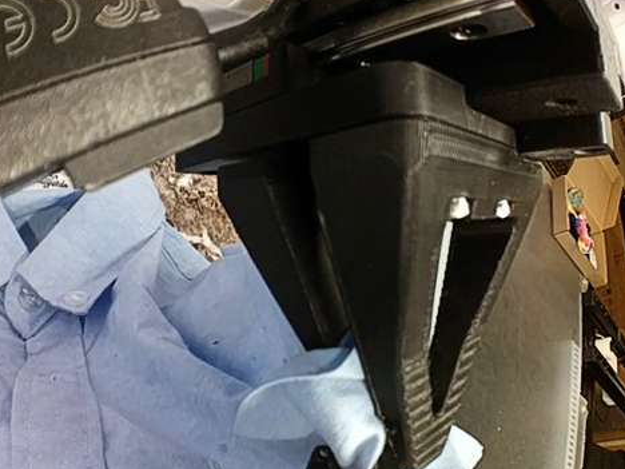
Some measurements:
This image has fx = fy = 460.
3D distance between the surface at (387,314) and the surface at (7,302): 21.4 cm
farther-by the surface at (7,302) vs the surface at (338,122): 13.1 cm
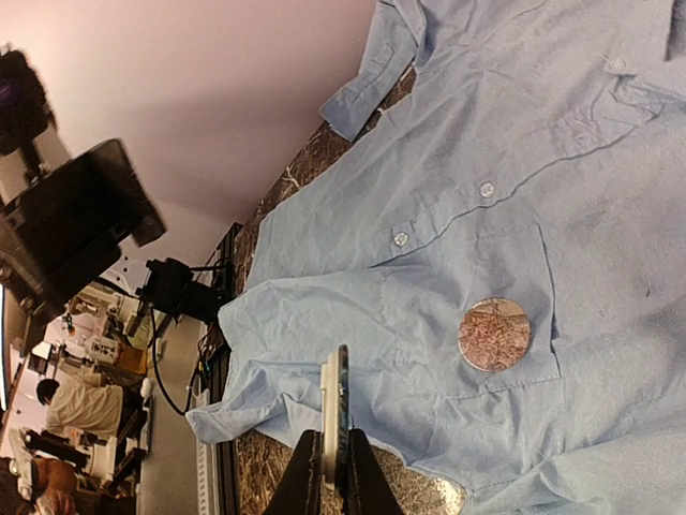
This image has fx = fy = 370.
3D distance between the surface at (560,444) and the surface at (563,135): 20.2 cm
farther-by the surface at (76,45) vs the surface at (399,218): 14.0 cm
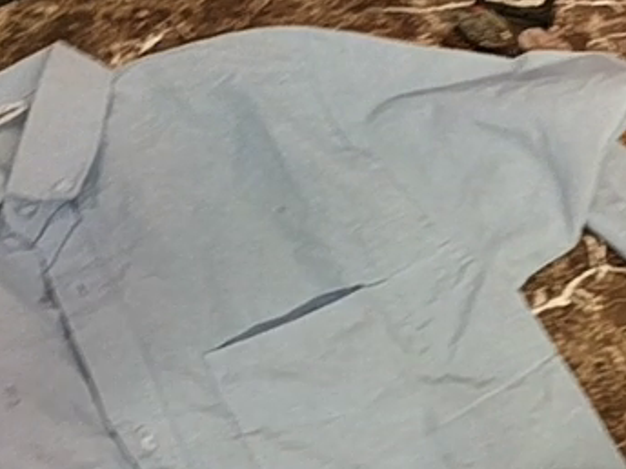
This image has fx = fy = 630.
3D distance between the surface at (428,240) and the surface at (428,153): 5.6 cm
